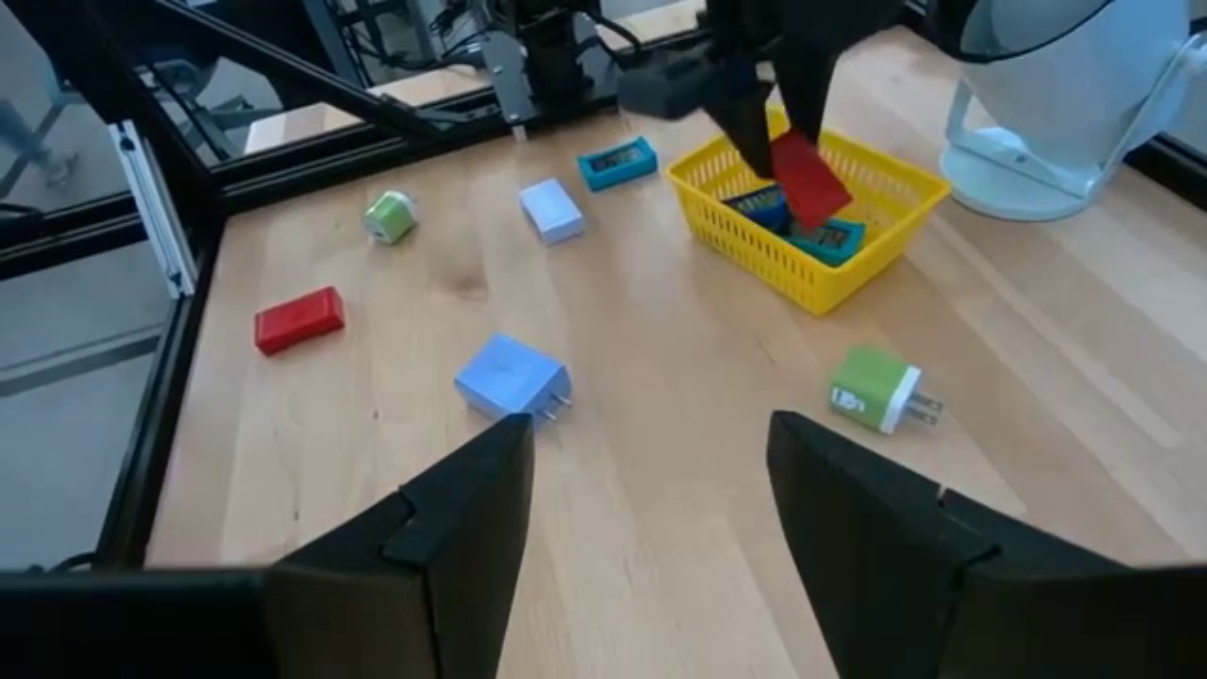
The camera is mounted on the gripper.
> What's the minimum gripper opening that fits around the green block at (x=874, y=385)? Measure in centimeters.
~3.7cm.
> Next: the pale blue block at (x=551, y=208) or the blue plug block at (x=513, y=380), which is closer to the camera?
The blue plug block.
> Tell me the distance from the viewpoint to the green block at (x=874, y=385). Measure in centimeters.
~32.3cm.
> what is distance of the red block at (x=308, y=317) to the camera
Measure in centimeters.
~45.4cm.
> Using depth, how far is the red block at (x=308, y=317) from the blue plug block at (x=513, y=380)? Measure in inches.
~7.5in.
